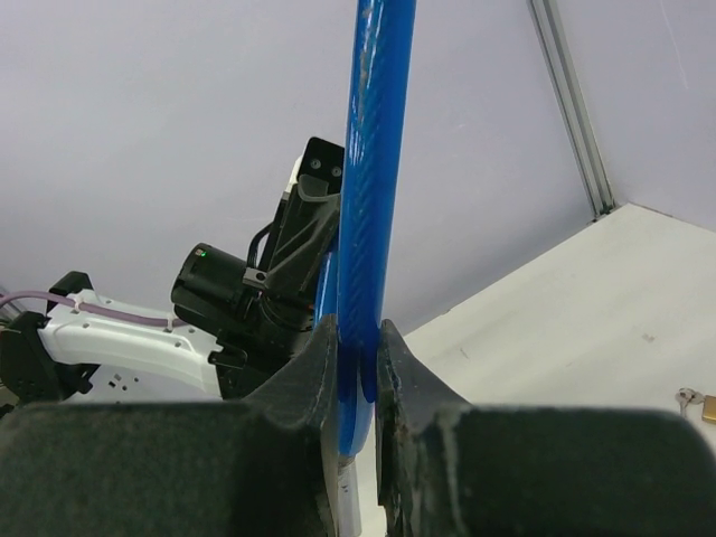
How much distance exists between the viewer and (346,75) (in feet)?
2.280

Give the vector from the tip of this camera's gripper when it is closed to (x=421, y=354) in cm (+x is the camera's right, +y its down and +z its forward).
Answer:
(10.4, 12.2, 61.8)

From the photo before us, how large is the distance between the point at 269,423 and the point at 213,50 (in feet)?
2.406

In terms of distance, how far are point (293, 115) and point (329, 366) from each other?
26.47 inches

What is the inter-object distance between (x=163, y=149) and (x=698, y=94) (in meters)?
0.752

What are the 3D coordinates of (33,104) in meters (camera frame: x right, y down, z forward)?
(-0.484, -0.249, 0.637)

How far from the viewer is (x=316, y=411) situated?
0.073 meters

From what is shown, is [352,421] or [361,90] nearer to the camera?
[361,90]

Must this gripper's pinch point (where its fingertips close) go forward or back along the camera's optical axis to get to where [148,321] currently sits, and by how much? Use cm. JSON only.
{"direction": "forward", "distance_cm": 25.8}

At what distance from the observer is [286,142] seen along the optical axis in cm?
72.0

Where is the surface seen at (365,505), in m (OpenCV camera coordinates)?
(0.004, 0.309, 0.580)

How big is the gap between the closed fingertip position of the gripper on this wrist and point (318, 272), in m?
0.109

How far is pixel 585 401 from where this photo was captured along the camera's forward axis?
542 millimetres

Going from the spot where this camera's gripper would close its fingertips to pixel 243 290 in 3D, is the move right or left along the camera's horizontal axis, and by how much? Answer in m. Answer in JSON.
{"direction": "left", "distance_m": 0.095}

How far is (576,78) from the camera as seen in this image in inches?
29.04

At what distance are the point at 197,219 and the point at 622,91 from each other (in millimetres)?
706

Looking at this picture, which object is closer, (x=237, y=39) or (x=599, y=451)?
(x=599, y=451)

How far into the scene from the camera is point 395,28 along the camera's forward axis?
0.288 feet

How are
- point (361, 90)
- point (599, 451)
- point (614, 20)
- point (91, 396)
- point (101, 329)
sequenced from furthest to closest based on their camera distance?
point (614, 20) > point (91, 396) > point (101, 329) > point (361, 90) > point (599, 451)

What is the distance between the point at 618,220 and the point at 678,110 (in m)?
0.238

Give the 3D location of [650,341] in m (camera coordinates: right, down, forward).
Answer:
(0.374, 0.088, 0.561)

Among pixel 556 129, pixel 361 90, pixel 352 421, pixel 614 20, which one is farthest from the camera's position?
pixel 556 129

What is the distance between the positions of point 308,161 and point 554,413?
1.081 feet

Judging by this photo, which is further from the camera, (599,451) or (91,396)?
(91,396)

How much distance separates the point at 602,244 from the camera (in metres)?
0.755

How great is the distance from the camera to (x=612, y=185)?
823 mm

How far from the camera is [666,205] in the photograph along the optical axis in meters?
0.717
